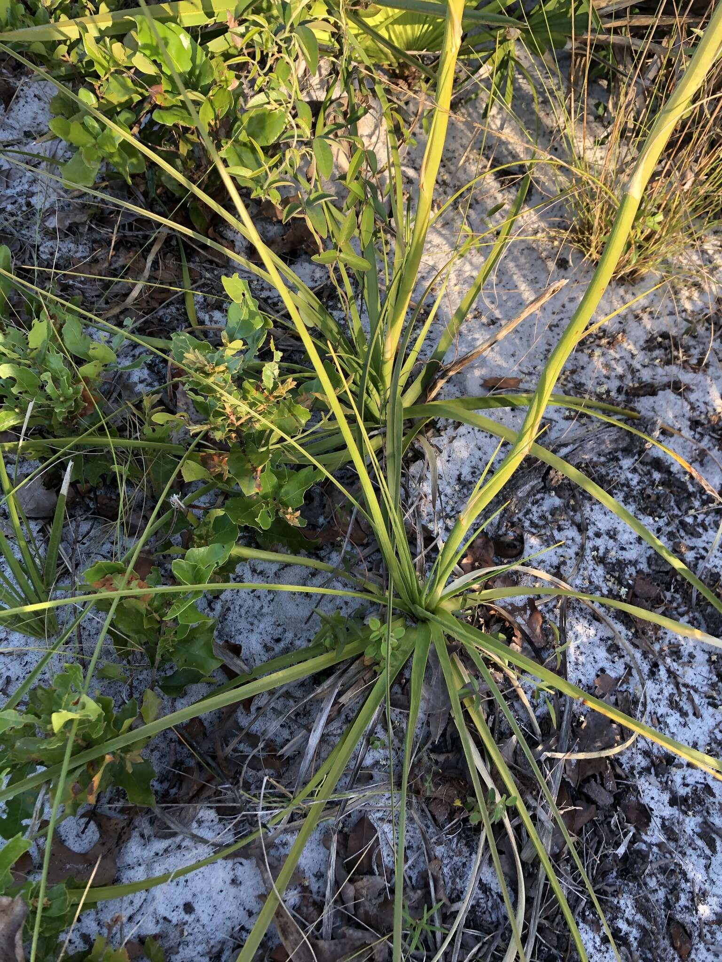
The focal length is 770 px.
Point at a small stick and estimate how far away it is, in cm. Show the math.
Pixel: (496, 337)
Edge pixels: (427, 397), (565, 279)
Size in the image = sqrt((565 - 427)^2 + (397 - 279)^2) = 182 px
True size: about 16.0 cm
Depth = focal length * true size / size in the image = 770 * 16.0 / 182 = 67.7 cm
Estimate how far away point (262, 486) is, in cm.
55.3
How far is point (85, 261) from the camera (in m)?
0.759
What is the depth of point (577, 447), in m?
0.687
